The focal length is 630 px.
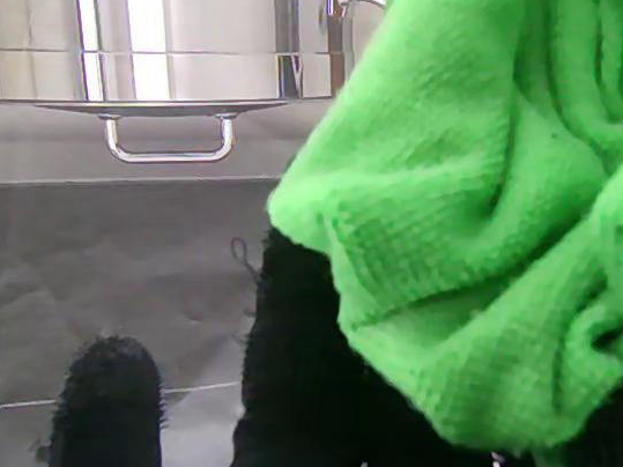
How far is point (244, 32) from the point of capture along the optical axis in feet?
1.57

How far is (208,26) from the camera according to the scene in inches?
18.83

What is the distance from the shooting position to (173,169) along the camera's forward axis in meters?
0.50

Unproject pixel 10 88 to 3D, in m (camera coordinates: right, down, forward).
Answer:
(-0.205, -0.102, 0.484)

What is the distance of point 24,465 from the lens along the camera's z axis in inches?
21.60

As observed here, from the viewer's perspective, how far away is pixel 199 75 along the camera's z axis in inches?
19.13

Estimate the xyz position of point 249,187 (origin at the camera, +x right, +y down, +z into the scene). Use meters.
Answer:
(-0.046, -0.035, 0.507)

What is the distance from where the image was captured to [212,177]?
1.654ft

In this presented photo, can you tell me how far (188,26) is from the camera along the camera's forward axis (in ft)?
1.57

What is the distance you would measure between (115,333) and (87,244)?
0.07 metres

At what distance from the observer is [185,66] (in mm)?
484

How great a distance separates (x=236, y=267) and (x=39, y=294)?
0.472 feet

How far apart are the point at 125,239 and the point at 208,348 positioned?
110mm

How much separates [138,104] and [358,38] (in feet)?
0.56

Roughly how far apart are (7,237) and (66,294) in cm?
5.8

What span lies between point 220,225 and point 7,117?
16.2cm

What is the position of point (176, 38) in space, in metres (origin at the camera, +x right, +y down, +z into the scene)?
(-0.094, -0.141, 0.479)

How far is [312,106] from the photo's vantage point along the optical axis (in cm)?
49.5
